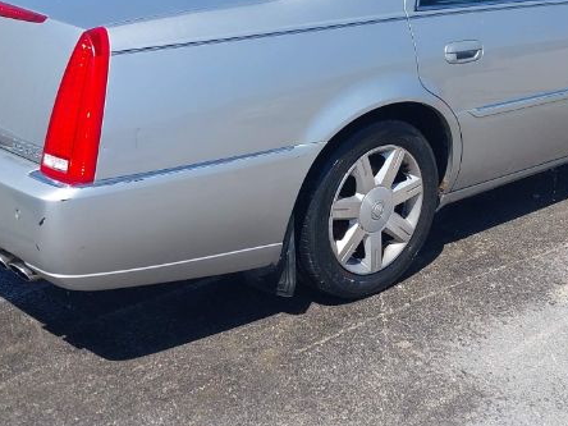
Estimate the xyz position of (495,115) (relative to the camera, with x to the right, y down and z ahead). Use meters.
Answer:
(0.91, -0.42, 4.03)

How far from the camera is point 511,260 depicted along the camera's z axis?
4327mm

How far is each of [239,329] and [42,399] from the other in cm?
81

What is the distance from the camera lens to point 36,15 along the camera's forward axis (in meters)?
3.04

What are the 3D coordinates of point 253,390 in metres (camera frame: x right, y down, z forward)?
(-0.10, 0.59, 3.22)

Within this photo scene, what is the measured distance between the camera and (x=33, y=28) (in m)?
3.02

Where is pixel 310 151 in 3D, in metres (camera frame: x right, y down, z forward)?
(0.09, -0.22, 3.32)

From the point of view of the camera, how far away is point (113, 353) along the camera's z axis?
3430 millimetres

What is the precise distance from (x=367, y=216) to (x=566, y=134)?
1.35 m

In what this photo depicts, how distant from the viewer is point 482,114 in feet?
13.0

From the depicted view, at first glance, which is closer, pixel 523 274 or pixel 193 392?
pixel 193 392

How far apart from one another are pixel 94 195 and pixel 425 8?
1.59 metres

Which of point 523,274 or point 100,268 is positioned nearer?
point 100,268

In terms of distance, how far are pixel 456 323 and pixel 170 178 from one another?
1374mm

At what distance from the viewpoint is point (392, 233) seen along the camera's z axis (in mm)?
3844

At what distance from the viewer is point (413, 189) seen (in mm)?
3852

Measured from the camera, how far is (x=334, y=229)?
12.2 feet

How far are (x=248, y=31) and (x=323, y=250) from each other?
92cm

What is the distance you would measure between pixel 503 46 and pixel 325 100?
1051 mm

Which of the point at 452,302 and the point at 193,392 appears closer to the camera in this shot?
the point at 193,392

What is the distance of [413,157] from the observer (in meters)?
3.79
